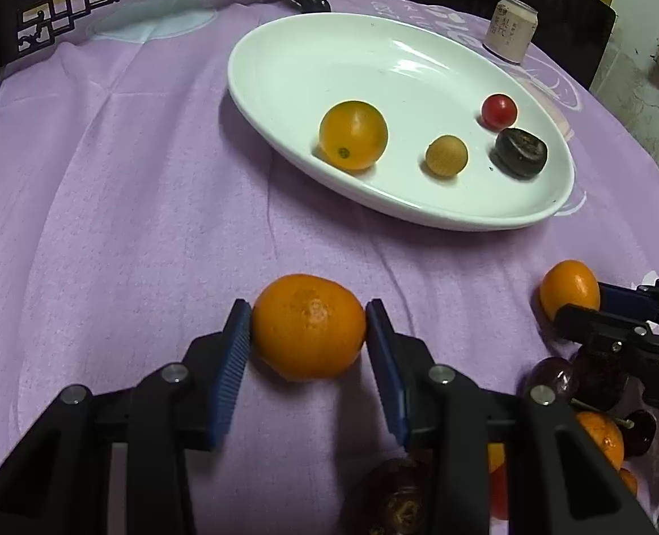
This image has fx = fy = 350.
how far apart the surface at (129, 239) and the red tomato at pixel (498, 111)
Report lengths in millimetres.
about 266 mm
Locate a white oval plate with one point.
(307, 47)
What's the z-distance of the surface at (383, 285) from the camera? Report lengths in millimetres.
about 160 mm
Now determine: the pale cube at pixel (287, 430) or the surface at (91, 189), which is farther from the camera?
not in this picture
Find the pale can and give the pixel.
(511, 29)
From where this photo was taken, how far away is the tangerine at pixel (308, 326)? Report lengths in millimetres.
about 106 mm
